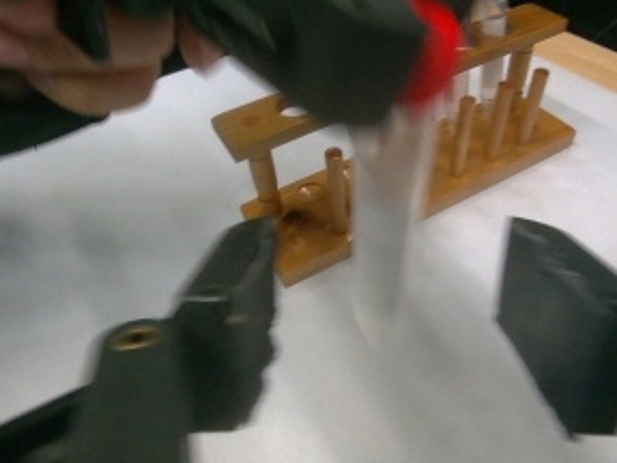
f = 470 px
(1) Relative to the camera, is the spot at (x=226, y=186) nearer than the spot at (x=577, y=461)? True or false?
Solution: False.
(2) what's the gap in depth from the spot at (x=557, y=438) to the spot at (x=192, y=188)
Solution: 15.1cm.
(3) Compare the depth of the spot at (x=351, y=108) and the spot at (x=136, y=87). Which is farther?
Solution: The spot at (x=136, y=87).
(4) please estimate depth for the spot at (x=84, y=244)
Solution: 32.8cm.
